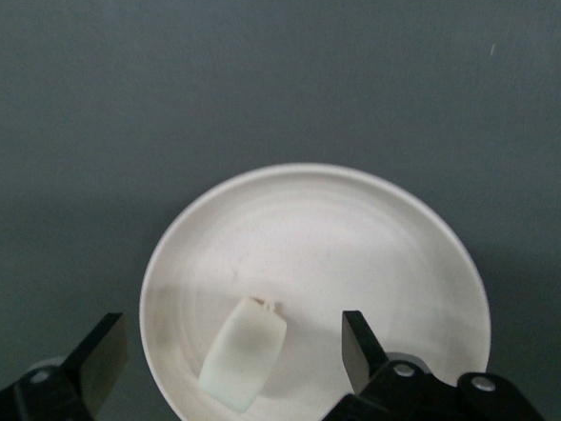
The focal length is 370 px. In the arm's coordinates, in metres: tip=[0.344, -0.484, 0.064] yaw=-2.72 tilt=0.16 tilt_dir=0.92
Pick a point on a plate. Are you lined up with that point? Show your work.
Plate: pixel (316, 239)
Spot straight below the gripper: (257, 279)
Offset right in the picture ≈ 0.036 m
Offset up in the picture ≈ 0.027 m
Picture right, in the arm's axes = (cos(yaw), sin(yaw)) = (cos(-2.72), sin(-2.72)) = (-0.912, -0.409)
Picture up, in the arm's axes = (-sin(yaw), cos(yaw)) = (0.409, -0.912)
Move = offset right * picture right + offset up * picture up = 0.036 * (-0.912, -0.409) + 0.027 * (0.409, -0.912) = (-0.022, -0.039) m
Target = tip + move = (0.344, -0.484) + (-0.022, -0.039) = (0.322, -0.523) m
Distance to move = sqrt((-0.022)^2 + (-0.039)^2) = 0.045 m
Lined up (within 0.02 m)? 0.045 >= 0.02, so no
